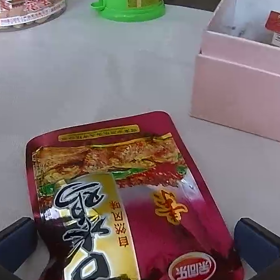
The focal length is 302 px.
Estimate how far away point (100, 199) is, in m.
0.134
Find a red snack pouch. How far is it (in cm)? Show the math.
Location: (123, 205)
Edge pixels: (38, 231), (213, 199)
Span in pixels = sqrt((213 - 38)^2 + (231 - 199)^2) = 178 px
Real span: about 8.2 cm
Distance = focal length * real span / span in pixels = 302 * 8.2 / 178 = 13.9 cm
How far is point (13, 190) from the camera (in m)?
0.171
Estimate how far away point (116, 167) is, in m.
0.149
